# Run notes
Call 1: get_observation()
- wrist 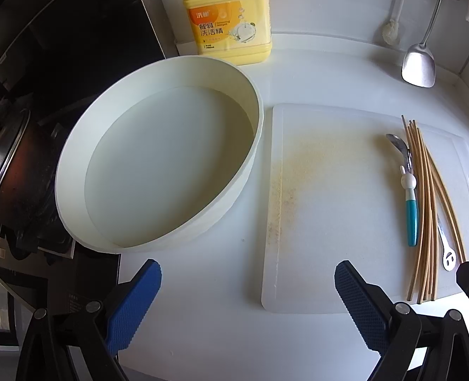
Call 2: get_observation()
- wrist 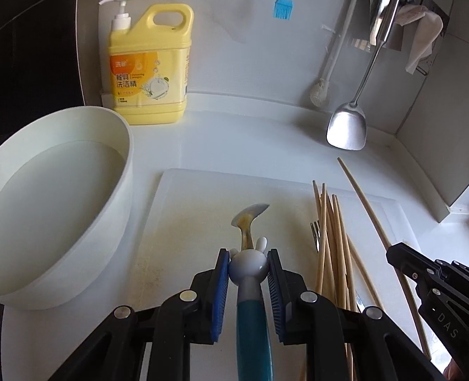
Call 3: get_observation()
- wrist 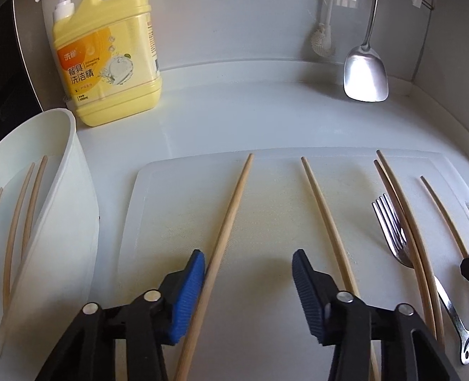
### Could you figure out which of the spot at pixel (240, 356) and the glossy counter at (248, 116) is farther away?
The more distant is the glossy counter at (248, 116).

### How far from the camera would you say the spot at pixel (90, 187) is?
Its depth is about 5.8 inches.

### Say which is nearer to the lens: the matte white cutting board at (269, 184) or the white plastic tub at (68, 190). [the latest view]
The closer one is the white plastic tub.

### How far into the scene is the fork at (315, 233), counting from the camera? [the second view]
Depth: 8.8 inches.

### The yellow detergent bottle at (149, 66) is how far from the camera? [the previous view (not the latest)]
About 11.1 inches.

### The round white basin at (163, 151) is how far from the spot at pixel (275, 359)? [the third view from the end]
The distance is about 11.0 inches.

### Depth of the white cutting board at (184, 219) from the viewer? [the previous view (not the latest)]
About 9.0 inches.

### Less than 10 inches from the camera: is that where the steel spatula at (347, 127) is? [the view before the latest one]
No

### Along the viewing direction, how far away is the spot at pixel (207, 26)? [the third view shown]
About 10.4 inches from the camera.

